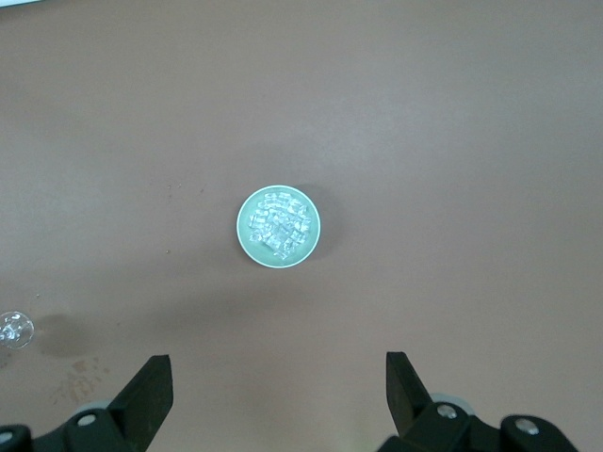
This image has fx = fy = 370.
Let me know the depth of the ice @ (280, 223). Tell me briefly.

The ice @ (280, 223) sits 61.2 cm from the camera.

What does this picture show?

It shows a light green bowl of clear, ice-like cubes on a plain greyish-beige surface, with black gripper fingers at the bottom and part of a clear glass-like object at the left edge.

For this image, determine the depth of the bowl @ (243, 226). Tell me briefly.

In camera coordinates, the bowl @ (243, 226) has a depth of 60.8 cm.

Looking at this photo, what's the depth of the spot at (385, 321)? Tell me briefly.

Measured from the camera, the spot at (385, 321) is 65.9 cm away.

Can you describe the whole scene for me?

A pale green bowl filled with clear, ice-like cubes sits near the middle of a mostly bare, greyish-beige surface. Part of a clear, round, glass-like object shows at the left edge, near some faint reddish-brown marks on the surface. Two black gripper fingers reach in from the bottom of the view.

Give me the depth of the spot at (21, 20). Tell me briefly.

The camera sees the spot at (21, 20) at a depth of 60.1 cm.

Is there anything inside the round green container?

Yes, it holds a pile of clear, ice-like pieces.

